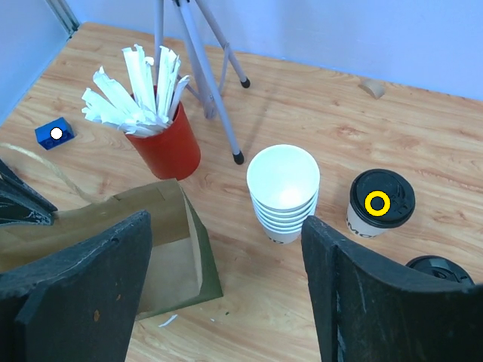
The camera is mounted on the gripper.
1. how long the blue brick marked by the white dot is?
The span of the blue brick marked by the white dot along its longest direction is 7.3cm.
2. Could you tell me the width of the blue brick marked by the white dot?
The span of the blue brick marked by the white dot from edge to edge is 5.1cm.
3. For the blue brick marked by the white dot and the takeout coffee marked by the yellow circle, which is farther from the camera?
In this photo, of the blue brick marked by the white dot and the takeout coffee marked by the yellow circle, the more distant one is the blue brick.
